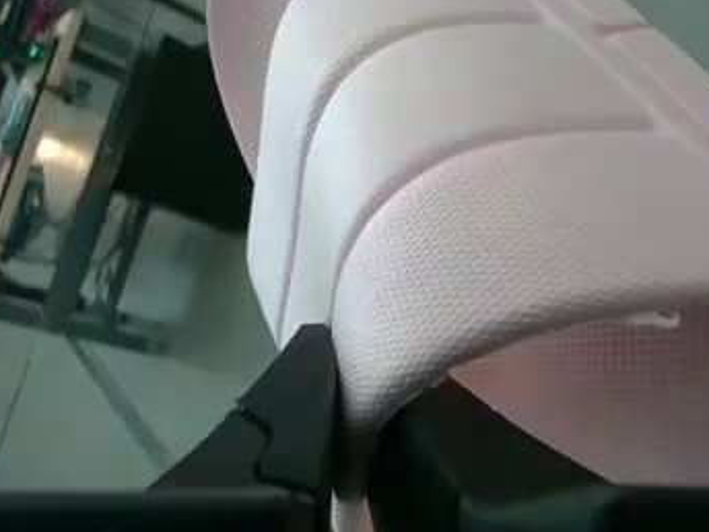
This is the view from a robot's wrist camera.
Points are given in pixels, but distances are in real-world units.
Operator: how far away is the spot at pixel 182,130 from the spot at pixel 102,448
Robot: 176.3cm
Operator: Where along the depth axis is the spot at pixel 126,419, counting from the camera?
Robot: 310.6cm
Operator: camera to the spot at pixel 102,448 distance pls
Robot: 323.0cm
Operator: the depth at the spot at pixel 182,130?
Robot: 236.0cm
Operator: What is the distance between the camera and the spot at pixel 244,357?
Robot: 244.6cm
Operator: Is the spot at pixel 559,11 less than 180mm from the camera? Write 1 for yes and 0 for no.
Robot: 1
